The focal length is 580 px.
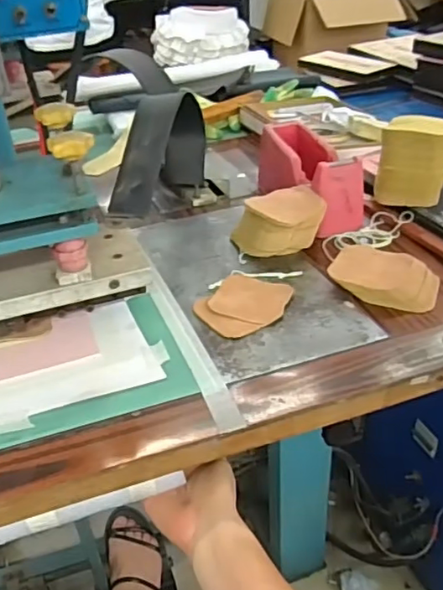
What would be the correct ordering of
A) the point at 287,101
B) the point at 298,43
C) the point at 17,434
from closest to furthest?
1. the point at 17,434
2. the point at 287,101
3. the point at 298,43

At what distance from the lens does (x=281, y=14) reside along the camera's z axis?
251.7 centimetres

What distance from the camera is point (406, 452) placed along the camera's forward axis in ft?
3.374

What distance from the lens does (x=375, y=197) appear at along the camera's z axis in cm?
78.0

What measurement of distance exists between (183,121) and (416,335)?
1.575 ft

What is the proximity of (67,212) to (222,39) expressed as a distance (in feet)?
6.867

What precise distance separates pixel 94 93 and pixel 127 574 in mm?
921

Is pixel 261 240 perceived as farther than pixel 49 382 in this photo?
Yes

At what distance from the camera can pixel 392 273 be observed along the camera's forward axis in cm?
62.9

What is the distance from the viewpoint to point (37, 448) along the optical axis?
0.468 metres

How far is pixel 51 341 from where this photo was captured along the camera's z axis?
589 mm

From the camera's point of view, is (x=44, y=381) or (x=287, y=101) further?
(x=287, y=101)

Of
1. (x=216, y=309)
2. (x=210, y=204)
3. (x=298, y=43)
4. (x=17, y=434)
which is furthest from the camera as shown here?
(x=298, y=43)

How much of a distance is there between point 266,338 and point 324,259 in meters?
0.177

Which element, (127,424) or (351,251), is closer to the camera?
(127,424)

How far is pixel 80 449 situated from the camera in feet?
1.520

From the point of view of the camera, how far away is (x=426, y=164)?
0.730 meters

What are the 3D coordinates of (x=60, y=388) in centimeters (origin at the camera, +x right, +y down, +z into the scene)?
(-15.1, 8.8, 52.8)

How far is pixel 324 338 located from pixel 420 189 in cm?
28.4

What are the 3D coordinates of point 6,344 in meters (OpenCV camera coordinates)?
(-0.226, 0.052, 0.587)

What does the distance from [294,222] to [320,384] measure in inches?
9.35

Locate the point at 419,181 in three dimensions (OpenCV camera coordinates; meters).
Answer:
(0.244, -0.140, 0.741)

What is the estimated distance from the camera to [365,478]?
111.4 centimetres
